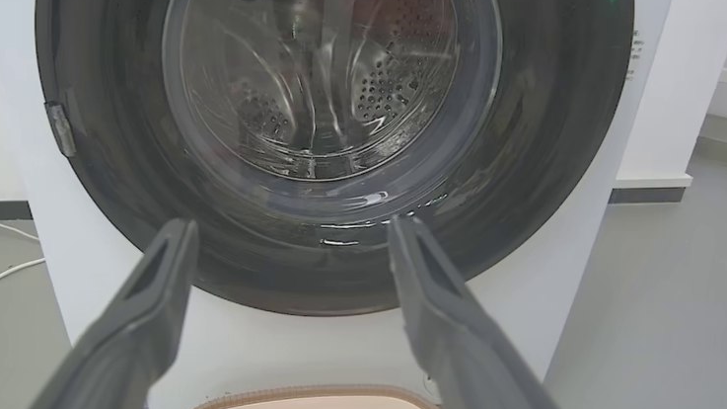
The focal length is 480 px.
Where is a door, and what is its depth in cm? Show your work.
Pixel: (563, 57)
Endpoints: (42, 87), (621, 87)
Span in the image = 621 − 42 = 579 px
Physical span ≈ 49.0 cm
Depth = focal length × physical span / span in the image = 480 × 49.0 / 579 = 40.6 cm
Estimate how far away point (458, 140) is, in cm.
48.8
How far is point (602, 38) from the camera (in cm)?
38.8
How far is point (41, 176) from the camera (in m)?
0.47
